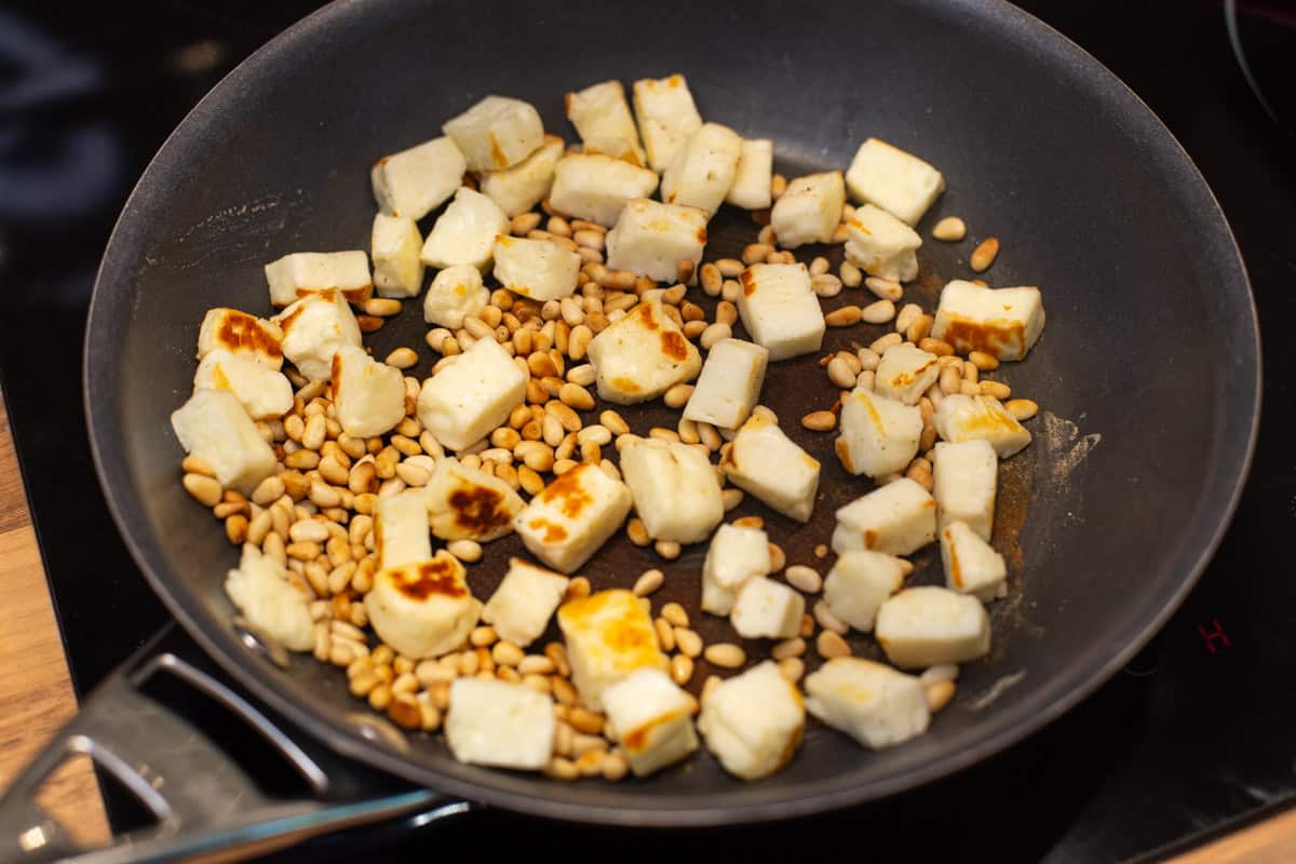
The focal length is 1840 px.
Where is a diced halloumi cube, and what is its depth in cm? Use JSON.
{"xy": [868, 701], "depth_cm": 37.8}
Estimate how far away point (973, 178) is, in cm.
48.8
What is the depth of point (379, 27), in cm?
47.3
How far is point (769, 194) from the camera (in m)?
0.489
